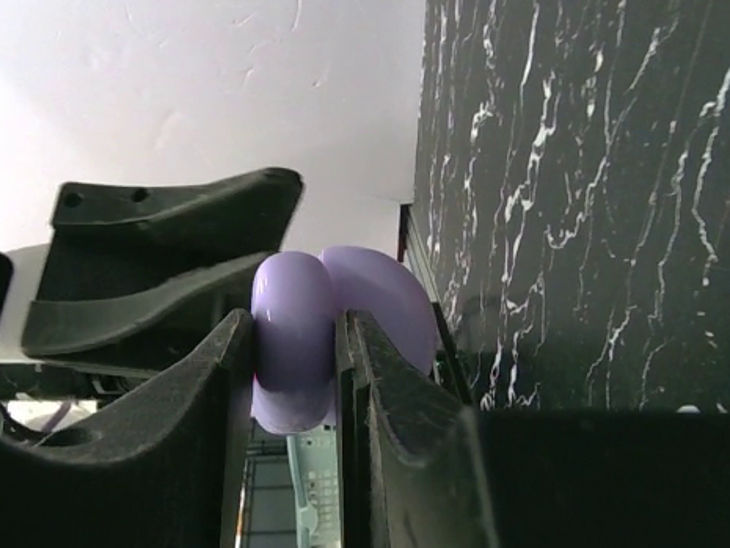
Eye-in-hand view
Distance from camera to point (x=10, y=153) minus distance to point (x=262, y=398): what is it in cm? Spell it out.
Answer: sixty-one centimetres
Can you tell if point (x=80, y=175) is closer to the camera than point (x=182, y=382)? Yes or no?
Answer: no
What distance separates point (x=553, y=159) from the camera in cm? Spell it out.
Answer: thirty-four centimetres
From where the camera sits, does point (x=300, y=270) lie nearer than point (x=361, y=215)? Yes or no?
Answer: yes
how far point (x=262, y=398) from point (x=80, y=175)
Use cm. Spell it out.
Answer: seventy-five centimetres
